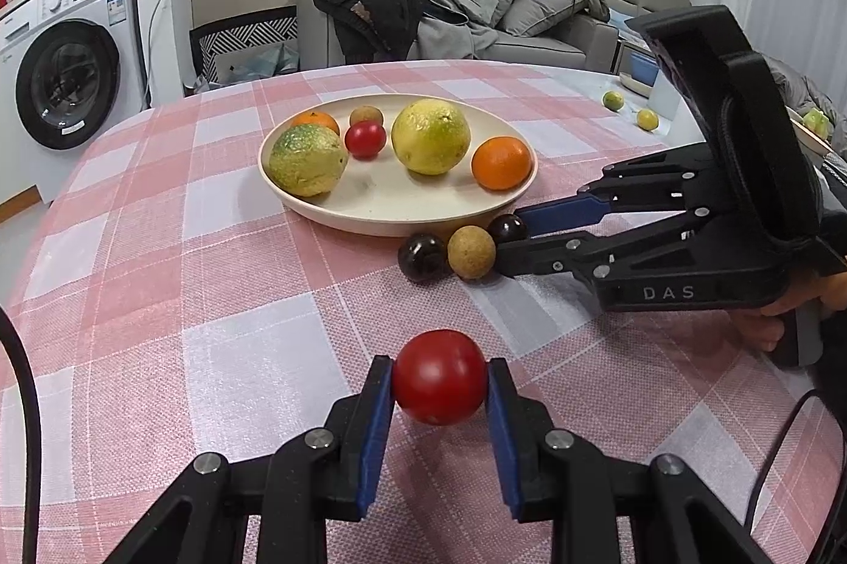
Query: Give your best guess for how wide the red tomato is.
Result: About 3 centimeters.
